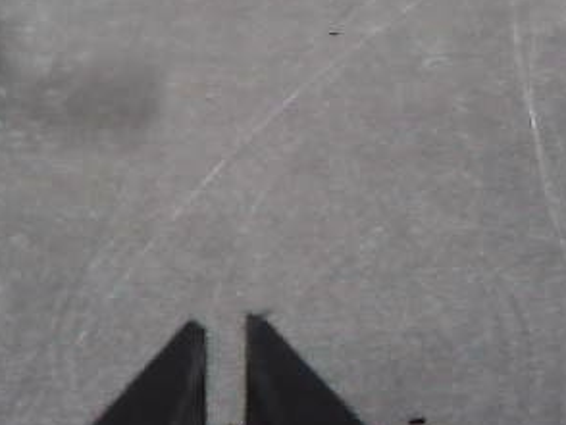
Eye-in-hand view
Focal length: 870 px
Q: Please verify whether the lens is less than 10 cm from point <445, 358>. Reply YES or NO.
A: NO
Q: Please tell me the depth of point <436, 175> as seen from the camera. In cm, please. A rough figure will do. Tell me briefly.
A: Close to 35 cm.
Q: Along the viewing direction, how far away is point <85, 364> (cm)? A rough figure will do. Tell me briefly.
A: It's about 27 cm away.
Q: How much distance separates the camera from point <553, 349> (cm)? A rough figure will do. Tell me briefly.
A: Depth: 28 cm.
